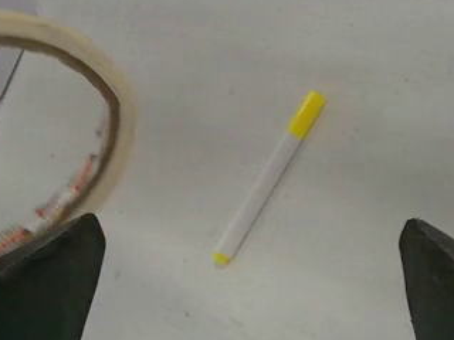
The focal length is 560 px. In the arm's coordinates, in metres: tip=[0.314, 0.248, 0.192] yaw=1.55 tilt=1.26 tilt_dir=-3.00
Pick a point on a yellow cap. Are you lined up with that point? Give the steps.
Yellow cap: at (304, 119)
Going straight down, the gripper lands at: (415, 297)
Error right in the image: about -0.056 m
Error up in the image: about 0.109 m
Image right, in the arm's axes = (cos(yaw), sin(yaw)) = (cos(1.55), sin(1.55)) = (0.021, 1.000)
Image up, in the arm's axes = (-sin(yaw), cos(yaw)) = (-1.000, 0.021)
Move = error right * image right + error up * image up = -0.056 * (0.021, 1.000) + 0.109 * (-1.000, 0.021) = (-0.110, -0.054) m
Goal = tip + move = (0.314, 0.248) + (-0.110, -0.054) = (0.204, 0.194) m
Distance to move = sqrt((-0.110)^2 + (-0.054)^2) = 0.123 m
Lined up (within 0.02 m)? 0.123 >= 0.02, so no
